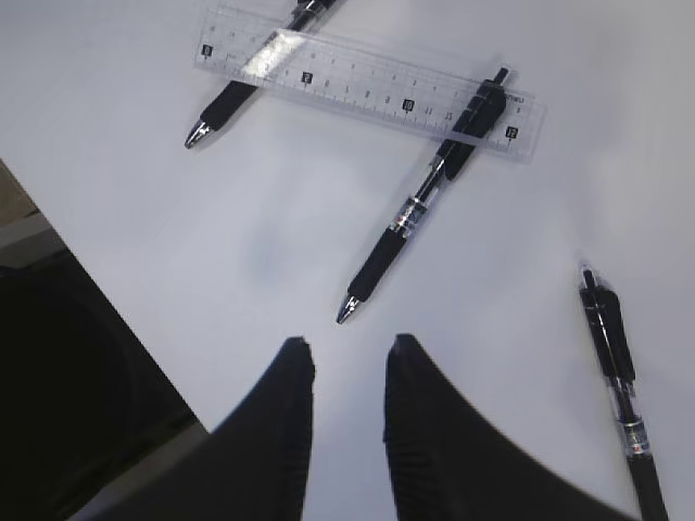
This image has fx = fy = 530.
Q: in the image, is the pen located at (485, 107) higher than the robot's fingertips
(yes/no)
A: yes
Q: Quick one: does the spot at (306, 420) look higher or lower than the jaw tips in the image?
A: lower
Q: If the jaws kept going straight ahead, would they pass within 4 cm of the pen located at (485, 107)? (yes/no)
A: no
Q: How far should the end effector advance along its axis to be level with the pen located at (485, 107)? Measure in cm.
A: 15.9 cm
